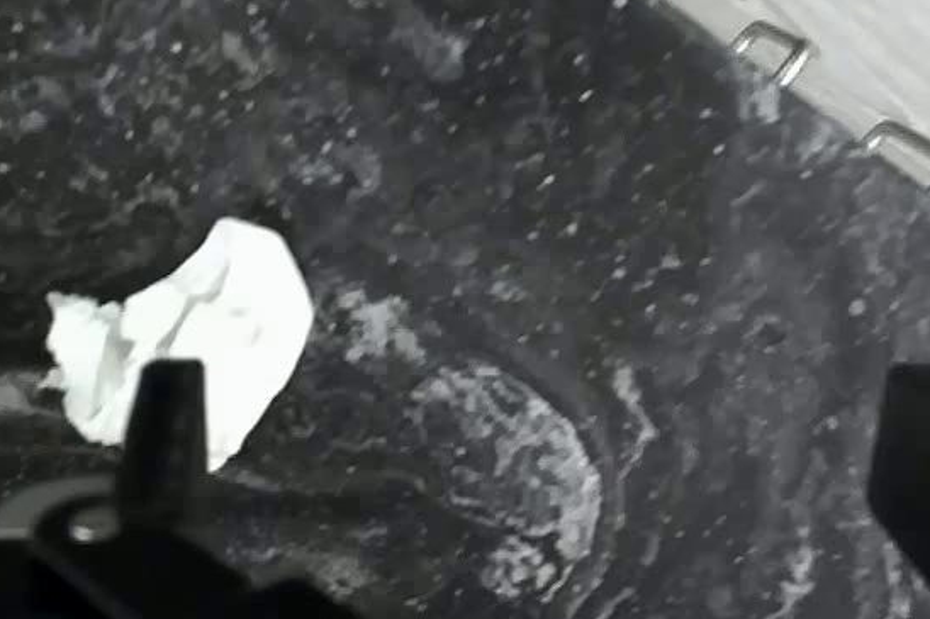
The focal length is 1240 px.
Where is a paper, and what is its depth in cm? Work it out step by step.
Location: (218, 316)
Edges: (65, 410), (311, 304)
Span in pixels = √((311 − 65)² + (410 − 304)²) = 268 px
Real span ≈ 6.2 cm
Distance from the camera = focal length × real span ÷ span in pixels = 1240 × 6.2 ÷ 268 = 28.7 cm
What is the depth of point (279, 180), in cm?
29.4
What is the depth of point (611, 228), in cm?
28.7
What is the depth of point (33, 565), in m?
0.11
